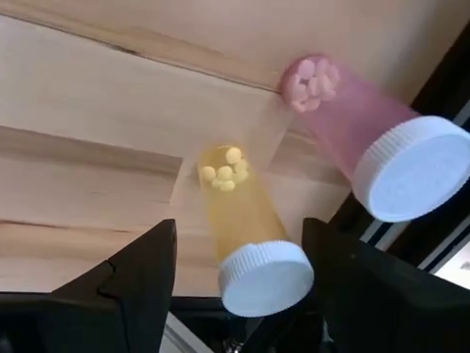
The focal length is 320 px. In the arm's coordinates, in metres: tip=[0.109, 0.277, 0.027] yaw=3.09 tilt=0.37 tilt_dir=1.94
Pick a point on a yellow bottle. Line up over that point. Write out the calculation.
Yellow bottle: at (243, 221)
Going straight down, the gripper lands at: (246, 230)
Error right in the picture ≈ -0.004 m
Error up in the picture ≈ 0.014 m
Picture right, in the arm's axes = (cos(yaw), sin(yaw)) = (cos(3.09), sin(3.09)) = (-0.999, 0.052)
Picture up, in the arm's axes = (-sin(yaw), cos(yaw)) = (-0.052, -0.999)
Move = error right × picture right + error up × picture up = -0.004 × (-0.999, 0.052) + 0.014 × (-0.052, -0.999) = (0.003, -0.014) m
Goal = tip + move = (0.109, 0.277) + (0.003, -0.014) = (0.112, 0.263) m
Length of the move = √(0.003² + (-0.014)²) = 0.014 m
Lined up before moving (within 0.02 m)? 0.014 < 0.02, so yes
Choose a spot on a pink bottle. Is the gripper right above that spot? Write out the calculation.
Pink bottle: at (365, 128)
Going straight down, the gripper lands at: (246, 230)
Error right in the picture ≈ 0.026 m
Error up in the picture ≈ 0.042 m
Picture right, in the arm's axes = (cos(yaw), sin(yaw)) = (cos(3.09), sin(3.09)) = (-0.999, 0.052)
Picture up, in the arm's axes = (-sin(yaw), cos(yaw)) = (-0.052, -0.999)
Move = error right × picture right + error up × picture up = 0.026 × (-0.999, 0.052) + 0.042 × (-0.052, -0.999) = (-0.028, -0.041) m
Goal = tip + move = (0.109, 0.277) + (-0.028, -0.041) = (0.081, 0.236) m
Length of the move = √((-0.028)² + (-0.041)²) = 0.050 m
Lined up (within 0.02 m)? 0.050 ≥ 0.02, so no
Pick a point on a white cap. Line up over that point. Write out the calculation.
White cap: at (266, 277)
Going straight down, the gripper lands at: (246, 230)
Error right in the picture ≈ -0.002 m
Error up in the picture ≈ 0.013 m, ignoring height (the point only appears below the landing spot because of the viewpoint)
Picture right, in the arm's axes = (cos(yaw), sin(yaw)) = (cos(3.09), sin(3.09)) = (-0.999, 0.052)
Picture up, in the arm's axes = (-sin(yaw), cos(yaw)) = (-0.052, -0.999)
Move = error right × picture right + error up × picture up = -0.002 × (-0.999, 0.052) + 0.013 × (-0.052, -0.999) = (0.001, -0.013) m
Goal = tip + move = (0.109, 0.277) + (0.001, -0.013) = (0.110, 0.264) m
Length of the move = √(0.001² + (-0.013)²) = 0.013 m
Lined up before moving (within 0.02 m)? 0.013 < 0.02, so yes
